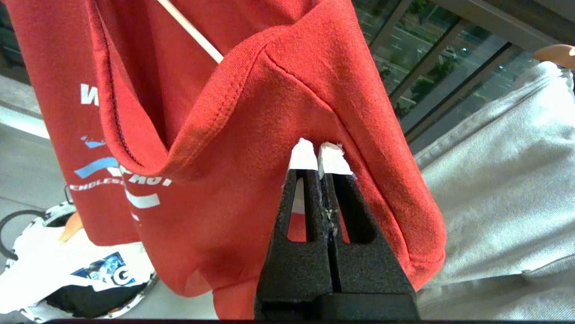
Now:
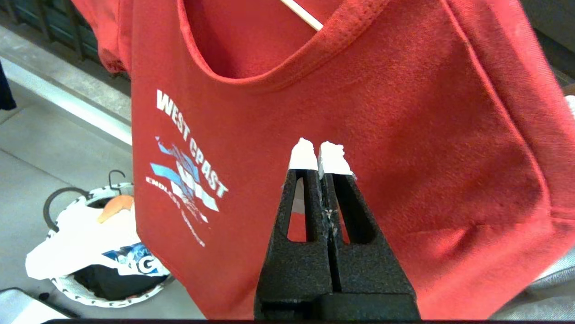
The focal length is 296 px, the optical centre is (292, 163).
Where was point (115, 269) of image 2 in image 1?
[90, 286]
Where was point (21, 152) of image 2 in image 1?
out of view
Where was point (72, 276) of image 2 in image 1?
[45, 301]
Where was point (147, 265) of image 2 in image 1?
[122, 276]
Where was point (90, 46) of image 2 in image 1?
[14, 50]
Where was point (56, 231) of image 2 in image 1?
[15, 259]
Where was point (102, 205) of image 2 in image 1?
[63, 222]
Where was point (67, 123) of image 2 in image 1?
[11, 139]
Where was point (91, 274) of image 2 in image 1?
[64, 296]
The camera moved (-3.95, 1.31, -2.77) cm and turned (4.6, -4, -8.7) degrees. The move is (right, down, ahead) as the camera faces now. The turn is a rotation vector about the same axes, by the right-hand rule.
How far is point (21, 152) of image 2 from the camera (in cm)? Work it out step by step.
In image 1: out of view, so can't triangulate
Depth by eye ≈ 120.6 cm
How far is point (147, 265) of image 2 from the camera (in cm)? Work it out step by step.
In image 1: (122, 276)
Lens distortion: small
Without the rotation = (122, 276) rotated by (-4.6, 4, 8.7) degrees = (127, 273)
Parallax in x = 127 − 147 = -20 px
Pixels from centre = 127 − 292 = -165 px
Depth = (focal length × move right − pixels from centre × move ahead) / parallax = (296 × (-3.95) − (-165) × (-2.77)) / (-20) = (-1169.2 − 457.05) / (-20) = -1626.25 / (-20) = 81.3 cm
